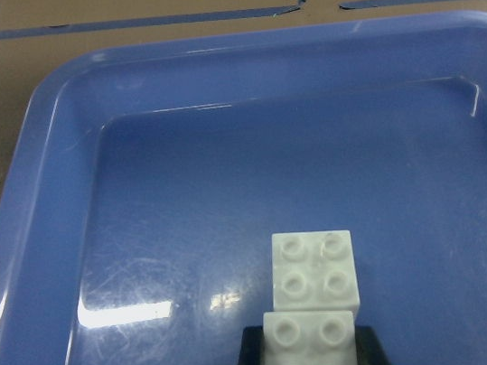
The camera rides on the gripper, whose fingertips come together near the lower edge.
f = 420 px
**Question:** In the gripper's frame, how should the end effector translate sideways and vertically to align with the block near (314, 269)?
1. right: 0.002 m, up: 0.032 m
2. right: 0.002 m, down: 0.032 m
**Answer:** 1

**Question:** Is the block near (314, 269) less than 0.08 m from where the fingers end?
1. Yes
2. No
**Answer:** 1

